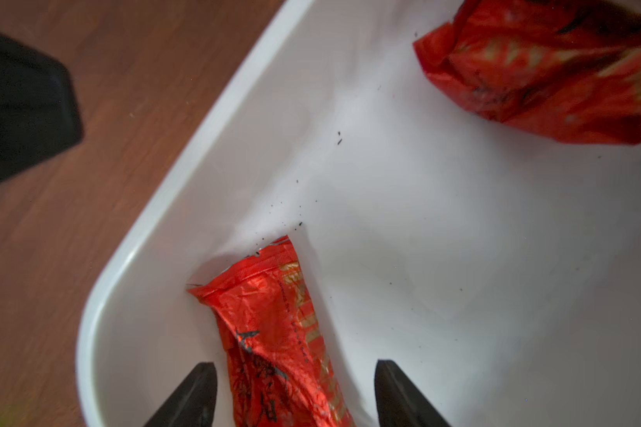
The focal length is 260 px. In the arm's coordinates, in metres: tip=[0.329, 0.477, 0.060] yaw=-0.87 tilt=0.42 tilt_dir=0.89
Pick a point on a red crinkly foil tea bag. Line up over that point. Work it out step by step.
Red crinkly foil tea bag: pixel (292, 417)
Spot straight below the gripper: (305, 347)
Offset right in the picture ≈ -0.005 m
Offset up in the picture ≈ -0.028 m
Picture right, in the arm's axes = (cos(yaw), sin(yaw)) = (cos(-0.87), sin(-0.87)) = (0.645, -0.764)
Picture up, in the arm's axes = (-sin(yaw), cos(yaw)) = (0.764, 0.645)
Move = offset right × picture right + offset up × picture up = -0.005 × (0.645, -0.764) + (-0.028) × (0.764, 0.645) = (-0.025, -0.014) m
New position = tip + move = (0.329, 0.477) + (-0.025, -0.014) = (0.304, 0.463) m
Distance to move = √((-0.025)² + (-0.014)²) = 0.029 m
Lined up before moving (within 0.02 m)? 0.029 ≥ 0.02, so no
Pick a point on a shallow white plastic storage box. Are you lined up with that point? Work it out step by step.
Shallow white plastic storage box: pixel (489, 247)
Spot straight below the gripper: (305, 347)
Offset right in the picture ≈ 0.086 m
Offset up in the picture ≈ 0.043 m
Picture right, in the arm's axes = (cos(yaw), sin(yaw)) = (cos(-0.87), sin(-0.87)) = (0.645, -0.764)
Picture up, in the arm's axes = (-sin(yaw), cos(yaw)) = (0.764, 0.645)
Move = offset right × picture right + offset up × picture up = 0.086 × (0.645, -0.764) + 0.043 × (0.764, 0.645) = (0.088, -0.038) m
New position = tip + move = (0.329, 0.477) + (0.088, -0.038) = (0.417, 0.439) m
Distance to move = √(0.088² + (-0.038)²) = 0.096 m
Lined up (within 0.02 m)? 0.096 ≥ 0.02, so no
